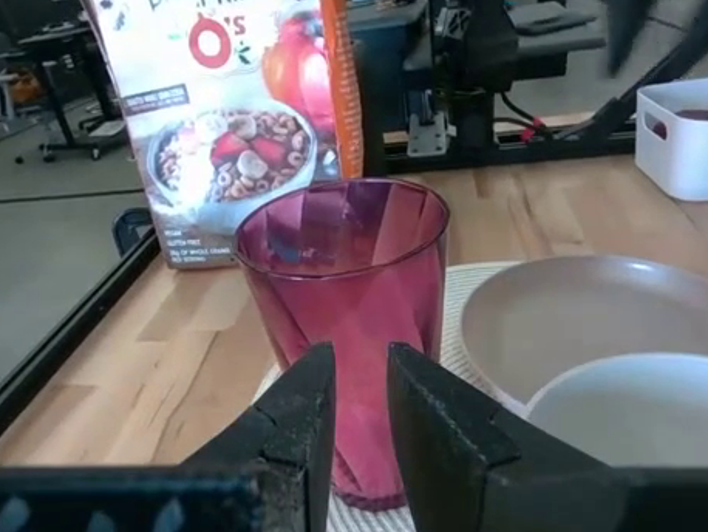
Seen from the camera, the tumbler at [348, 286] lies at a depth of 17.6 cm.
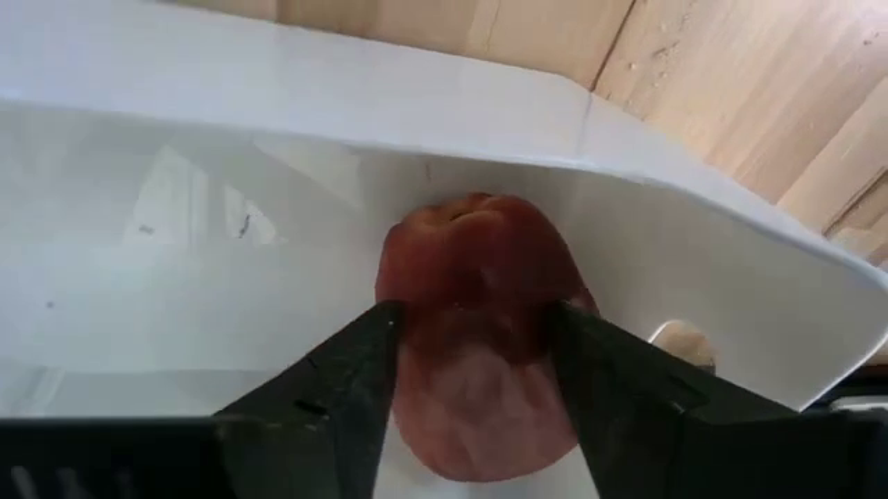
Seen from the camera, the glaring white tub at [210, 167] lies at a depth of 10.9 cm.
